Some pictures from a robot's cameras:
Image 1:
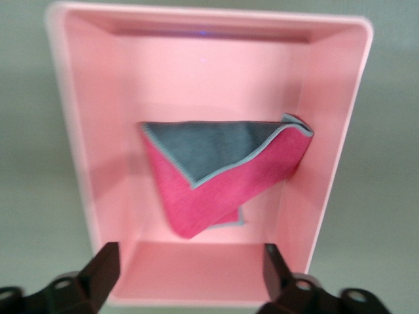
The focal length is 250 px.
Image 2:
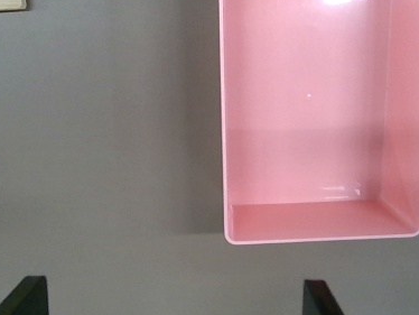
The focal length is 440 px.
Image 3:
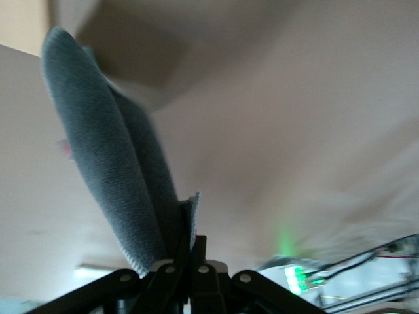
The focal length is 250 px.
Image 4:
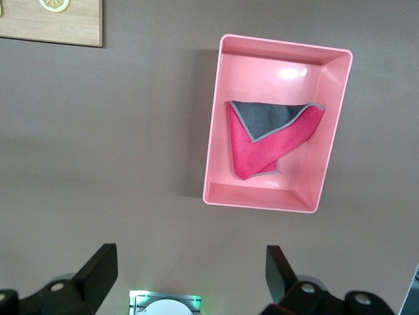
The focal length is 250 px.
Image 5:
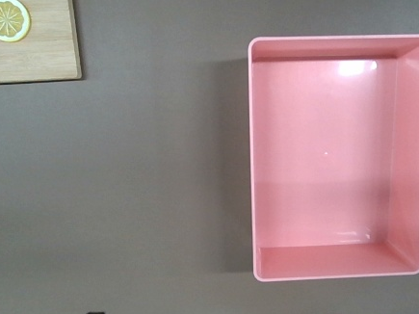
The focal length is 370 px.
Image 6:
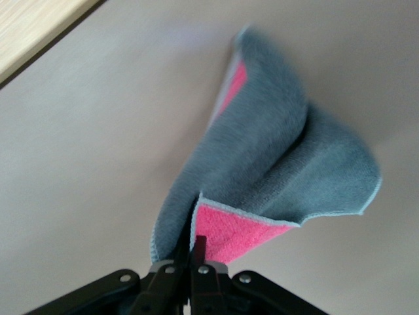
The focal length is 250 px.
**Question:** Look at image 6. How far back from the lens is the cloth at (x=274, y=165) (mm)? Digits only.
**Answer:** 187

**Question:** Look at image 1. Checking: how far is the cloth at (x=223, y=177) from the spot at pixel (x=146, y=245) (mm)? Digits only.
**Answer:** 170

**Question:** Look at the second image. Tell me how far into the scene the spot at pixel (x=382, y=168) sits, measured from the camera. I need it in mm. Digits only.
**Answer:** 611

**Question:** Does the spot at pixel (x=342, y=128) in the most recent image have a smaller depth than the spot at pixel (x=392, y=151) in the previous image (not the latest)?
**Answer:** Yes

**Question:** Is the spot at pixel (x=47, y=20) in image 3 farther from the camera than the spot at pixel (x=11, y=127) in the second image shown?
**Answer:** No

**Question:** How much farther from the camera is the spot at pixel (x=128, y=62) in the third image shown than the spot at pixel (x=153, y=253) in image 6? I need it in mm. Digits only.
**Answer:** 159

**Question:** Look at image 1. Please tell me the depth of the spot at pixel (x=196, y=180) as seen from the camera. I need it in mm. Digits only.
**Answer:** 337

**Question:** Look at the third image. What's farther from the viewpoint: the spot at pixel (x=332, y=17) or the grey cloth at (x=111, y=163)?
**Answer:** spot at pixel (x=332, y=17)

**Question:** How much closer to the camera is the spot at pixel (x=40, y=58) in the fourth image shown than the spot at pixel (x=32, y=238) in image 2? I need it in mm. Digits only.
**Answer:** 94

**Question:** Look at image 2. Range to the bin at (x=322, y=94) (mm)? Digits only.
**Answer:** 581

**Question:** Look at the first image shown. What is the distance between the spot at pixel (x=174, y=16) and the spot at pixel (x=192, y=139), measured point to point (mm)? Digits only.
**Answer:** 147

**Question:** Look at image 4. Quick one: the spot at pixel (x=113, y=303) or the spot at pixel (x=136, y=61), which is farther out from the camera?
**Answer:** spot at pixel (x=113, y=303)

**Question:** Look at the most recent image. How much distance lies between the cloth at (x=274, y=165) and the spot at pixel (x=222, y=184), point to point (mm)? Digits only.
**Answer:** 44

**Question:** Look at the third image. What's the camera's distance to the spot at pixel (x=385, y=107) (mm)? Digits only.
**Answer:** 352

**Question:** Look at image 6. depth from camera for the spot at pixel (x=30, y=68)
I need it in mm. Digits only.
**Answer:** 195

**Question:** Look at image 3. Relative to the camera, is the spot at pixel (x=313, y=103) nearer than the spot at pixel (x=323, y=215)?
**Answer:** Yes

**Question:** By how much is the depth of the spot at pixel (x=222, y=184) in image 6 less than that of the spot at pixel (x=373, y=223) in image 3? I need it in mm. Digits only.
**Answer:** 434

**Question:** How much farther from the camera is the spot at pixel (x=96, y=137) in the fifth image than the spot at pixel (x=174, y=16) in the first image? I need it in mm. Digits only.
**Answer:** 393

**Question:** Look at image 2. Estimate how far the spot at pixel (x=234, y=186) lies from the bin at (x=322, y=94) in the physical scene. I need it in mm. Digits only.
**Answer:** 173

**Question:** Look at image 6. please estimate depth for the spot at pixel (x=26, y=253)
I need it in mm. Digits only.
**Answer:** 263

